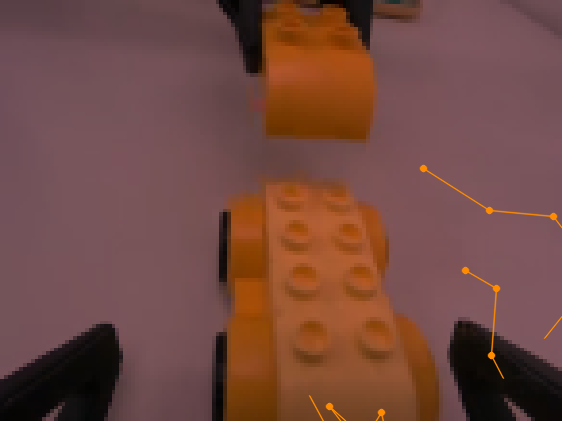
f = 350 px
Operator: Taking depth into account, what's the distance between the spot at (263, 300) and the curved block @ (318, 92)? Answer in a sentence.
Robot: The estimated distance from the curved block @ (318, 92) to the spot at (263, 300) is 6.5cm.
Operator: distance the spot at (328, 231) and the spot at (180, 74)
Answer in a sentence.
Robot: distance from the spot at (328, 231) to the spot at (180, 74) is roughly 19.2cm
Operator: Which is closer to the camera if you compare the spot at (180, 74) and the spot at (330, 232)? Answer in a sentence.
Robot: Of the spot at (330, 232) and the spot at (180, 74), the one nearer the lens is the spot at (330, 232).
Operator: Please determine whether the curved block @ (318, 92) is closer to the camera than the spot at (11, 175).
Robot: Yes
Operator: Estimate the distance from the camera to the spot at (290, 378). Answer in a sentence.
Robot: The distance between the lens and the spot at (290, 378) is 7.8cm.
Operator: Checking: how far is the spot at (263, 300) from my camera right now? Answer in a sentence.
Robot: From the viewpoint of this photo, the spot at (263, 300) is 10.4cm away.
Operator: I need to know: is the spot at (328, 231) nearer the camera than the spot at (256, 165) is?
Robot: Yes
